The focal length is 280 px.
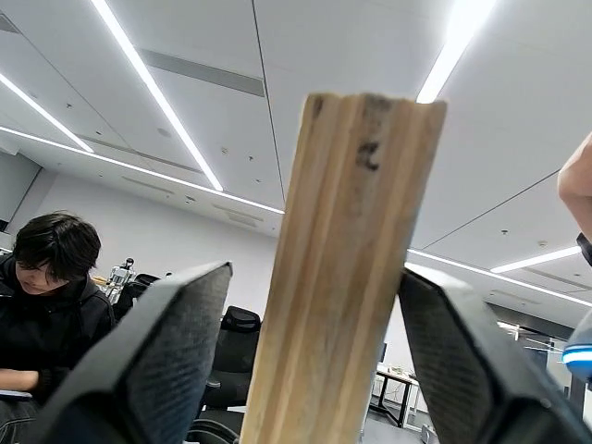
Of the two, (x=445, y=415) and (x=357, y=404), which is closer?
(x=445, y=415)

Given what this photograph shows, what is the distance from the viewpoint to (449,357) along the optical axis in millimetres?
62

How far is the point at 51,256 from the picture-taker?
32.81 inches

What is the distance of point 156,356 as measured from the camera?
0.188 ft

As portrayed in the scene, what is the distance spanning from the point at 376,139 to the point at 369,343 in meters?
0.06

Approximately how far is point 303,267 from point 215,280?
0.03 metres

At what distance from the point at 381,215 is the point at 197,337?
6.1cm

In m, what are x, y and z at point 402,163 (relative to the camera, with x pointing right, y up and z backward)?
(0.027, 0.022, -0.078)

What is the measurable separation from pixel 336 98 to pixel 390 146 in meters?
0.02

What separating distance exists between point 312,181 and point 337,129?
1.6 centimetres

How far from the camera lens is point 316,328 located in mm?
86

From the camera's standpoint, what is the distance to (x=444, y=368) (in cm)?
6.5

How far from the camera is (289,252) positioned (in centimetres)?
8.6

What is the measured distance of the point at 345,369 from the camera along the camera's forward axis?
87 millimetres

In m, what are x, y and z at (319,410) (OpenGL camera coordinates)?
(0.005, -0.052, -0.088)

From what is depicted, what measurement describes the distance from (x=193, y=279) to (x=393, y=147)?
0.06m

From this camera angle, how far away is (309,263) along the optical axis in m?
0.08

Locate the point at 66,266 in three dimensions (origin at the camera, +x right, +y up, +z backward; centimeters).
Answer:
(-73.0, -7.2, -85.8)

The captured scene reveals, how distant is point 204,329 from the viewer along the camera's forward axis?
8.1 centimetres
